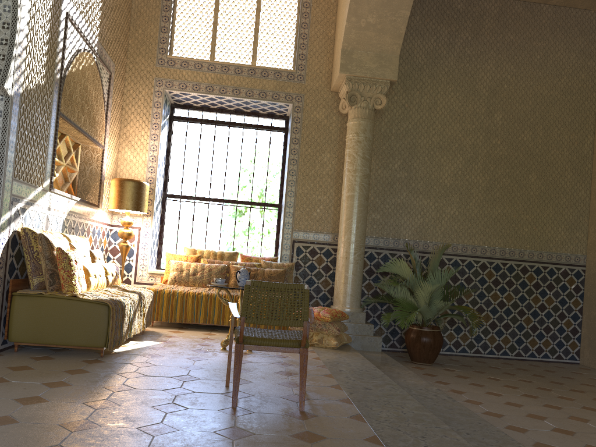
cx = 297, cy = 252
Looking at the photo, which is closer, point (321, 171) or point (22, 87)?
point (22, 87)

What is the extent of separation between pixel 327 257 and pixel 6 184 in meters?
6.79

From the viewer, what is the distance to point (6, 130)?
608cm

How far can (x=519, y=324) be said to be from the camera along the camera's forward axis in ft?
39.0

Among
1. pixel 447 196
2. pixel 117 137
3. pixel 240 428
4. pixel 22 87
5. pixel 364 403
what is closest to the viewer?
pixel 240 428

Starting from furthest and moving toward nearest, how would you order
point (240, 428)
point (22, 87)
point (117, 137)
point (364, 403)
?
1. point (117, 137)
2. point (22, 87)
3. point (364, 403)
4. point (240, 428)

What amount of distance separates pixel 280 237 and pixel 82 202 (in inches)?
177

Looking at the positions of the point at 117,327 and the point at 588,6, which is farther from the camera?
the point at 588,6

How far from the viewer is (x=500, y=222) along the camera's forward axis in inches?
468

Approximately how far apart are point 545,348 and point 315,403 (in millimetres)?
8725

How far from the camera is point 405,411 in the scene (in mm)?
5208

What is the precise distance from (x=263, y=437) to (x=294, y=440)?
25 cm

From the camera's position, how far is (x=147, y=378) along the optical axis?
5.73 m

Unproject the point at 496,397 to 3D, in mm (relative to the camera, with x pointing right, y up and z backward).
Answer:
(3018, -2209, -7824)

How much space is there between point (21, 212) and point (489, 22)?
35.2ft

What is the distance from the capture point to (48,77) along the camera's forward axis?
7.20 m

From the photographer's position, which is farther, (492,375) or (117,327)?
(492,375)

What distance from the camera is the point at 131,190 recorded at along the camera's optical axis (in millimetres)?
10014

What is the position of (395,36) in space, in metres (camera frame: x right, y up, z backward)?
(1.96, 4.34, -10.35)

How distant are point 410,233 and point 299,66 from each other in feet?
14.7

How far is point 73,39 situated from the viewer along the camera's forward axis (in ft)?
26.2

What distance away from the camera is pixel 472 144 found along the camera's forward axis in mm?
11860

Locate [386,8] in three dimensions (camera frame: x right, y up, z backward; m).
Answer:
(1.72, 4.72, -9.98)
